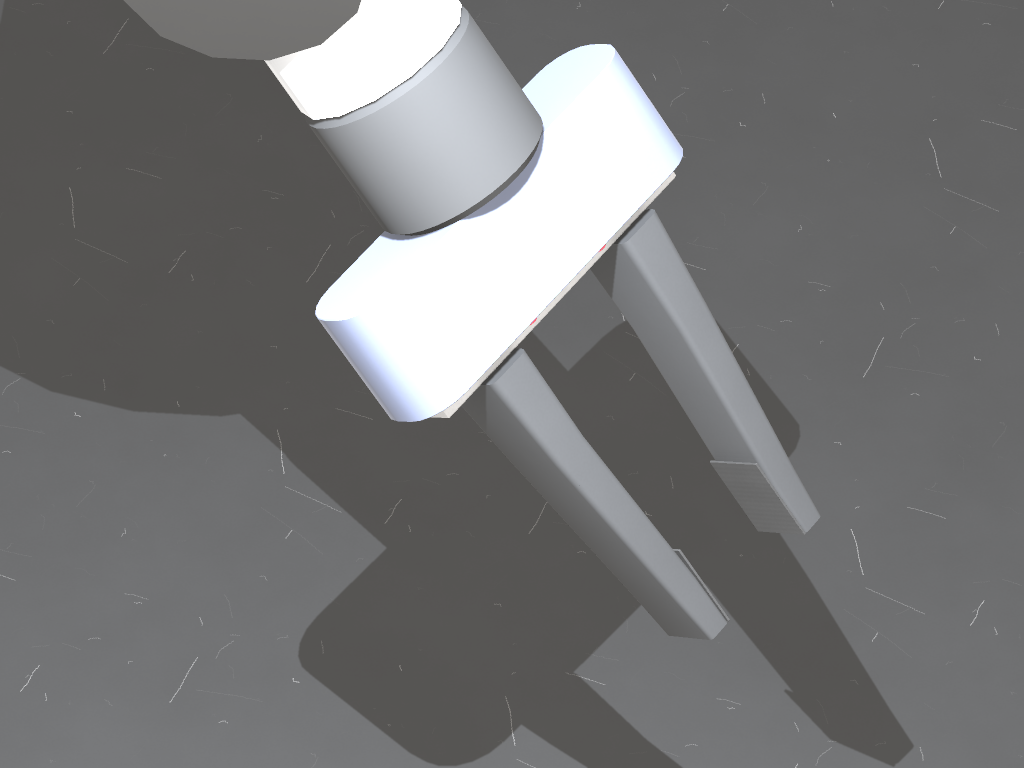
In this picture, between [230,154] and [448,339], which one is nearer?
[448,339]

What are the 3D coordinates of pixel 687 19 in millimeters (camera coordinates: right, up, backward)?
(72, 150, -1976)

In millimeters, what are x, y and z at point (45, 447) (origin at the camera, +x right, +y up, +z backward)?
(-174, -24, -1793)

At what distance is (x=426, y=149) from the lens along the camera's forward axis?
1.420 meters

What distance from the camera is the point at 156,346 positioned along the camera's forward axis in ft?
6.011

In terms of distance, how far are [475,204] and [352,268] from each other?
0.156 feet

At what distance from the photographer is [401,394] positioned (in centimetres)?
143.6

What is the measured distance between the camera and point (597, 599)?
5.749 ft

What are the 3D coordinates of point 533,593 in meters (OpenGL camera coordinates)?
(0.008, -0.076, -1.753)

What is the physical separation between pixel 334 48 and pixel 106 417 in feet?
1.400

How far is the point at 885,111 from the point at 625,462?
8.91 inches

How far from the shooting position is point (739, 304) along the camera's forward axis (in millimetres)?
1861

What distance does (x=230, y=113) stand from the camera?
1.925 meters

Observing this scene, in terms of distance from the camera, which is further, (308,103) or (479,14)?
(479,14)

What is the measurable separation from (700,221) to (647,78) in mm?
85

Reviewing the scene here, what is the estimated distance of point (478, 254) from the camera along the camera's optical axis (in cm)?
143.9

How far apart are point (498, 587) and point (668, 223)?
20.5 centimetres

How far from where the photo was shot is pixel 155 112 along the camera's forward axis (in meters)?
1.923

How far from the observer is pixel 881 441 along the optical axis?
1.814 meters
